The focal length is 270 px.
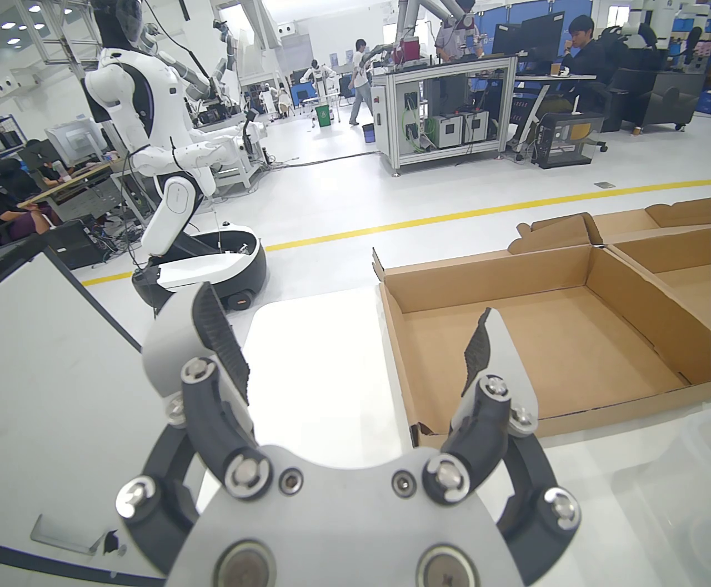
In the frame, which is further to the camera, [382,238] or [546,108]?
[546,108]

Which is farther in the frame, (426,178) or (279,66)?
(279,66)

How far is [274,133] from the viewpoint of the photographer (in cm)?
587.1

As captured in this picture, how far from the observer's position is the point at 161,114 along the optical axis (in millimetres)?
1063

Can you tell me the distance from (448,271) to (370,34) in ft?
24.215

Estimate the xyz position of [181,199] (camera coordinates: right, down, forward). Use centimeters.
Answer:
(-81.3, -48.3, 127.5)

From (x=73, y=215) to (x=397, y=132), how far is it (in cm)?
348.5

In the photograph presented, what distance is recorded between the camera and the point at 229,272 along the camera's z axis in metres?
1.429

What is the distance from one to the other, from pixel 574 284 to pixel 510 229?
163.7 cm

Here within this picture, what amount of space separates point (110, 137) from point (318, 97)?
16.594ft

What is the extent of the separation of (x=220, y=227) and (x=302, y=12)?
259.94 inches

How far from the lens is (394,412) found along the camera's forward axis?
0.316 metres

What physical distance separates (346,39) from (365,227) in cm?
594.3

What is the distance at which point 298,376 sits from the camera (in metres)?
0.371

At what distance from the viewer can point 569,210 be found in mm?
1819

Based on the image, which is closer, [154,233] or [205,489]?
[205,489]

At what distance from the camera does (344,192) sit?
9.191ft

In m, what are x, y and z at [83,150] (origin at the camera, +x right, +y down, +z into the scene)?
(-3.170, -1.768, 2.930)

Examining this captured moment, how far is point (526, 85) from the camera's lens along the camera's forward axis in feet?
8.283

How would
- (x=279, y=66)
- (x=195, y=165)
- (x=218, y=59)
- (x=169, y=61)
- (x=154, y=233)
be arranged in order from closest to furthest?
(x=195, y=165)
(x=154, y=233)
(x=169, y=61)
(x=218, y=59)
(x=279, y=66)

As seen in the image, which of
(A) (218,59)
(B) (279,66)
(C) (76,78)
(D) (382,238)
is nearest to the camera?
(D) (382,238)

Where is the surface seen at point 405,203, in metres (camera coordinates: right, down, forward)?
(0.521, -0.836, 2.347)

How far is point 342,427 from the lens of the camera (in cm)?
31.0
